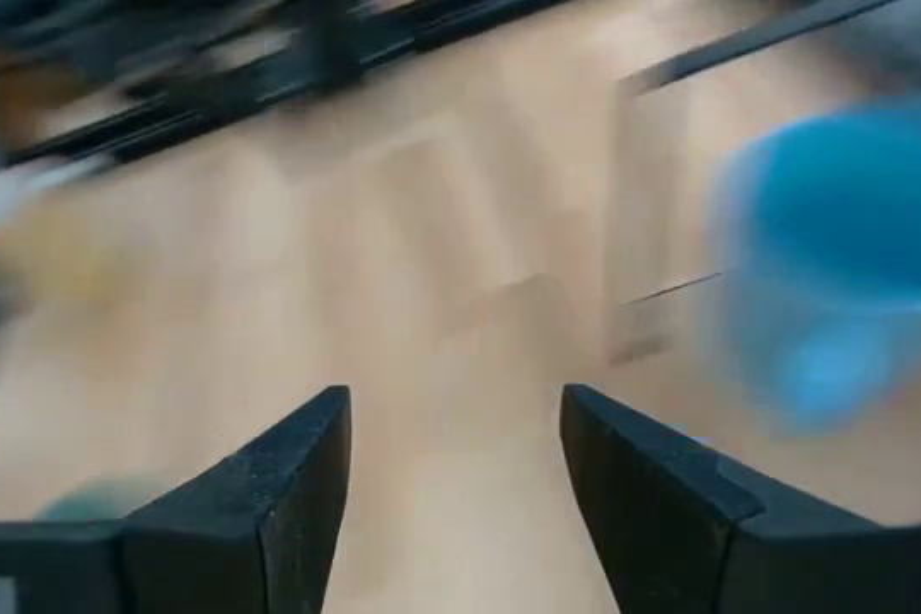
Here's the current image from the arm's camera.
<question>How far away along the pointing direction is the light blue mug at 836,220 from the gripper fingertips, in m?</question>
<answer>0.116</answer>
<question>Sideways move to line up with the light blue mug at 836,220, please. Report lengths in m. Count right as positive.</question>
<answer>0.155</answer>
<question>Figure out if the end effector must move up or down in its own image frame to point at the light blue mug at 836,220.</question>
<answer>up</answer>
